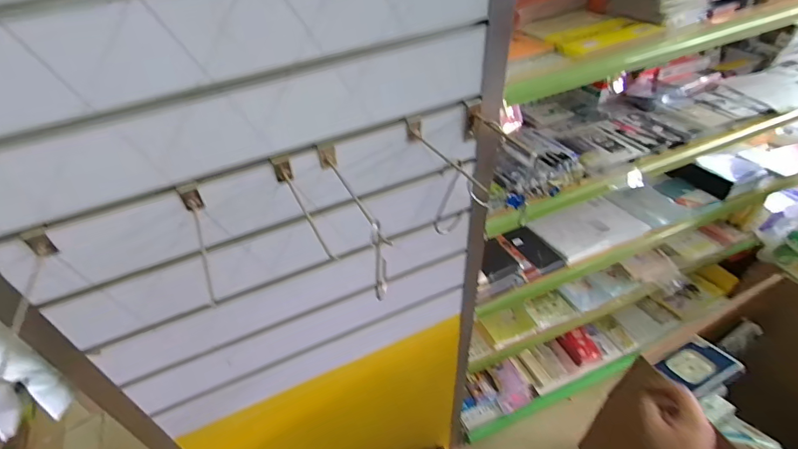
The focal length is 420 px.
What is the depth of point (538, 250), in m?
1.070
